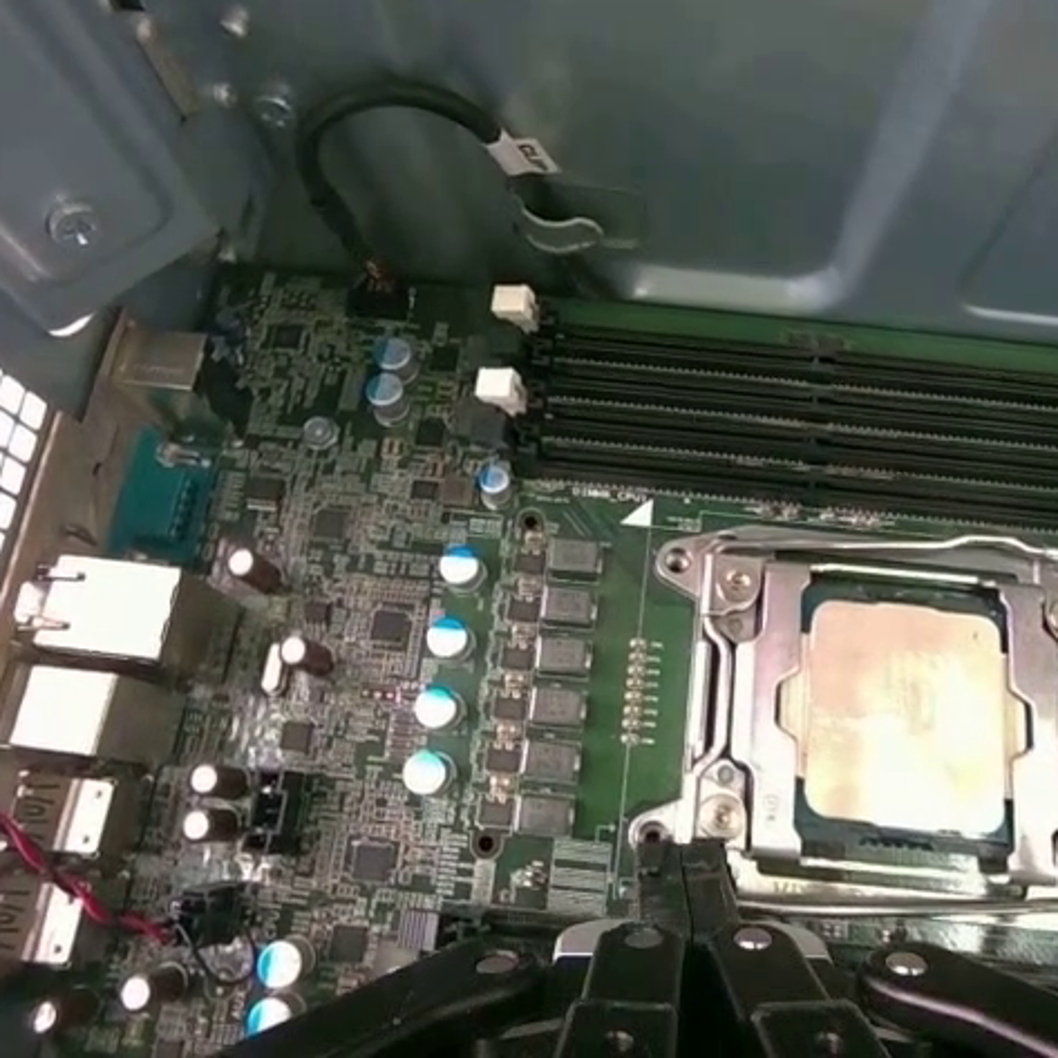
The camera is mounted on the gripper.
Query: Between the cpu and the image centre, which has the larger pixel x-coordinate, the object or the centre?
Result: the object
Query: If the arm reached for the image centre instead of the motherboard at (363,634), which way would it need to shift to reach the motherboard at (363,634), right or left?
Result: left
